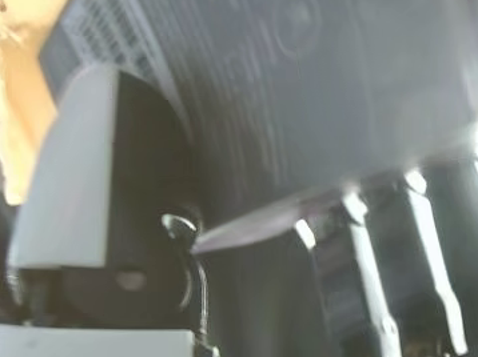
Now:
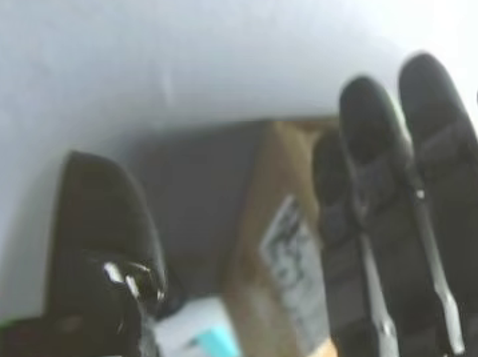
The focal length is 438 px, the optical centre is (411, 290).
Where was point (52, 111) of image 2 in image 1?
out of view
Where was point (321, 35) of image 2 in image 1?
out of view
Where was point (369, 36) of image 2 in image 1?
out of view
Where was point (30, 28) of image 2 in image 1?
out of view
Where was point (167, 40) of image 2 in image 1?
out of view
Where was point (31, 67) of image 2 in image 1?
out of view
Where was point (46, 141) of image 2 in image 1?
out of view
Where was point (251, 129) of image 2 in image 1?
out of view
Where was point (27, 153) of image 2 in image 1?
out of view
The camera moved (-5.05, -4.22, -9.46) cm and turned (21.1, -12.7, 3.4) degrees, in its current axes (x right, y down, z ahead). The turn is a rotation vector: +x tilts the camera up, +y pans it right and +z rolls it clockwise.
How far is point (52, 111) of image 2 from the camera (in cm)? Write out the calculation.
Match in image 1: out of view, so can't triangulate
Estimated depth ≈ 18.9 cm
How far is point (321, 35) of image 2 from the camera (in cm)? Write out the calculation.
Match in image 1: out of view, so can't triangulate
Estimated depth ≈ 22.2 cm
